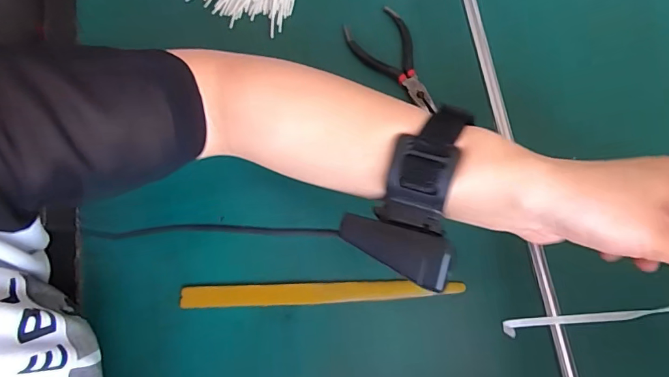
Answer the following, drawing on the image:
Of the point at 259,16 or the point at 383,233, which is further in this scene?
the point at 259,16

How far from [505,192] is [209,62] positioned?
0.190 meters

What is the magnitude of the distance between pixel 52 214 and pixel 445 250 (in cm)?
31.6

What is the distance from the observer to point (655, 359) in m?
0.339

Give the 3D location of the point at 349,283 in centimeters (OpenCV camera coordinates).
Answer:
(1.3, 7.8, 35.0)

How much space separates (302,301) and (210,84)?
18.5cm

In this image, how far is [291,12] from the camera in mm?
412

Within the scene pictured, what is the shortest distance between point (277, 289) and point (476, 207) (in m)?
0.185

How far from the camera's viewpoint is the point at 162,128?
0.249 m

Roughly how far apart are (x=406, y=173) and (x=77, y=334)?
233 mm

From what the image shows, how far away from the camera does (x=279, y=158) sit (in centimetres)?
27.5

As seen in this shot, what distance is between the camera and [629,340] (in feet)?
1.123

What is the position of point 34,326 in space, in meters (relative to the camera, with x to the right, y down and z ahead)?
(-0.172, 0.079, 0.244)

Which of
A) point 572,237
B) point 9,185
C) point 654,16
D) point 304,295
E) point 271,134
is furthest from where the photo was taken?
point 654,16

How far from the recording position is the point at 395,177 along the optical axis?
24.1 centimetres

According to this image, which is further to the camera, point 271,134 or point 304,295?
point 304,295

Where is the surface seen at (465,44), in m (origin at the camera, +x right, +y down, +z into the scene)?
(0.143, -0.158, 0.465)

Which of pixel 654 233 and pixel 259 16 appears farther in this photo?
pixel 259 16

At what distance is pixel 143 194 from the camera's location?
35.7cm

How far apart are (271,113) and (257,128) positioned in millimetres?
15

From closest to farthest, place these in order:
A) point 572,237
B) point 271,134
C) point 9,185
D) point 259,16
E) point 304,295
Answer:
point 9,185 → point 572,237 → point 271,134 → point 304,295 → point 259,16

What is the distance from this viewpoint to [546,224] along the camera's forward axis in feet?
0.741

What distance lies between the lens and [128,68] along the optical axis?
0.241 metres
